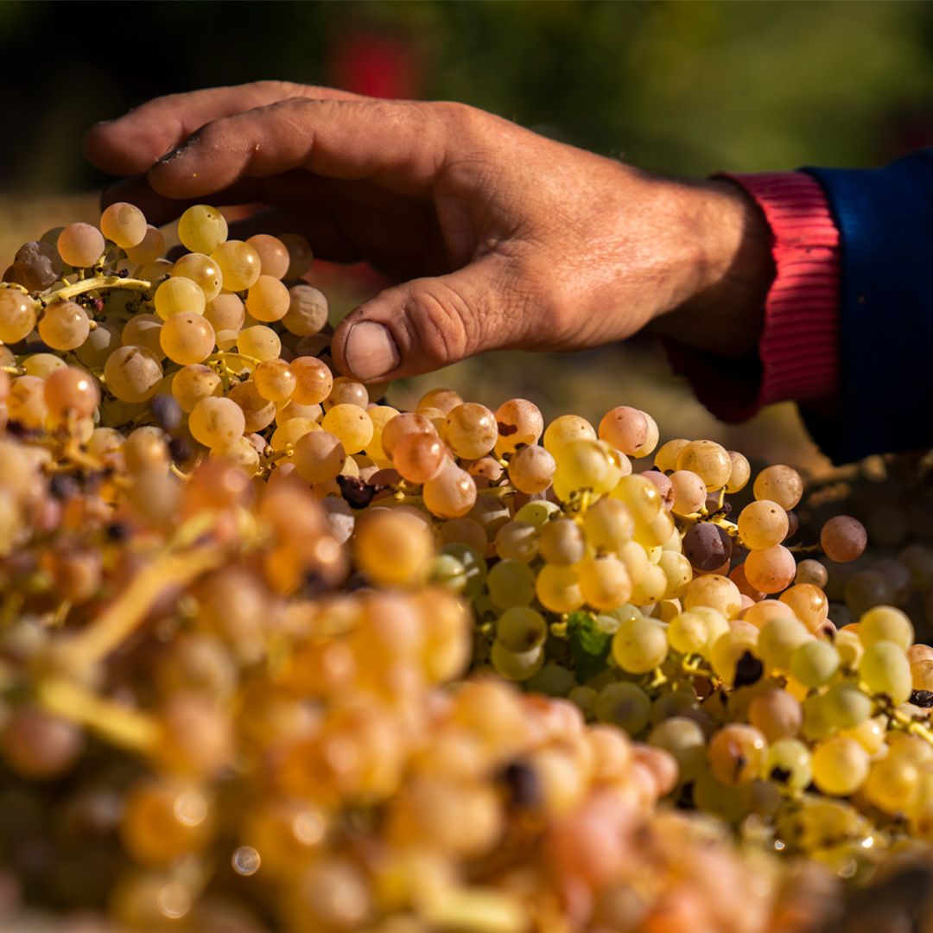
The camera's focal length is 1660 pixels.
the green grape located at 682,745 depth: 38.1 centimeters
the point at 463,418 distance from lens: 43.4 centimeters
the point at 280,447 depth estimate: 44.7 centimeters
